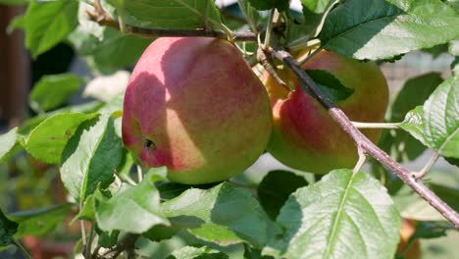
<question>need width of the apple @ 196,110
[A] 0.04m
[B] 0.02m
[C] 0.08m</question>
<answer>C</answer>
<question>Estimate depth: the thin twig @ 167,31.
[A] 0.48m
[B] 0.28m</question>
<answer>A</answer>
